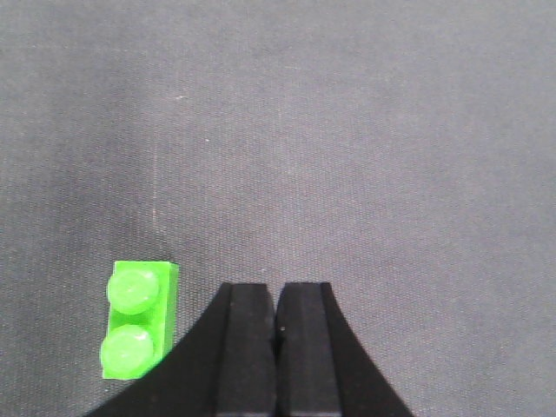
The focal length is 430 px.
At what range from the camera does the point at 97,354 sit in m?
0.266

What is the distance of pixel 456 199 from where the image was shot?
0.309 m

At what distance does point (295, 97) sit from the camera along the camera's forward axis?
0.318 m

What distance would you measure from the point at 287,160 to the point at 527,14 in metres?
0.241

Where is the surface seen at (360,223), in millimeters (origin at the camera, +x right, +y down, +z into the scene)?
(65, 24, 298)

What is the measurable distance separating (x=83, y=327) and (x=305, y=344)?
230mm

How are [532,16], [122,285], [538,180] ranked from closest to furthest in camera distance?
[122,285]
[538,180]
[532,16]

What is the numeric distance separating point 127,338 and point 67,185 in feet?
0.394

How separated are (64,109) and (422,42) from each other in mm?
274

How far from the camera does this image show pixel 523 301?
0.961 feet

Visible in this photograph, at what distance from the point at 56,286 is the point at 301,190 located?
17.2 centimetres

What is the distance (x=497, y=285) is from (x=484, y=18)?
0.213 meters

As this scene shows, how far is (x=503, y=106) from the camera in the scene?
1.087 feet

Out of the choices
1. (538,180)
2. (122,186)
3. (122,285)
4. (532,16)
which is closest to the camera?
(122,285)

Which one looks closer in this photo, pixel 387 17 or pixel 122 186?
pixel 122 186

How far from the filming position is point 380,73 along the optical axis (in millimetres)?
329

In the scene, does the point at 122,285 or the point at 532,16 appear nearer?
the point at 122,285

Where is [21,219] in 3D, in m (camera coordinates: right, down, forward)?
(-0.162, 0.020, 0.284)

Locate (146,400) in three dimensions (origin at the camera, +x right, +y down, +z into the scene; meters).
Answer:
(-0.019, 0.033, 0.067)

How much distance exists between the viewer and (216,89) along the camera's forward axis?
0.314 metres

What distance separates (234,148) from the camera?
0.304 meters

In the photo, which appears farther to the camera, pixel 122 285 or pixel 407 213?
pixel 407 213

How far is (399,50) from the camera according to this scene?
336mm
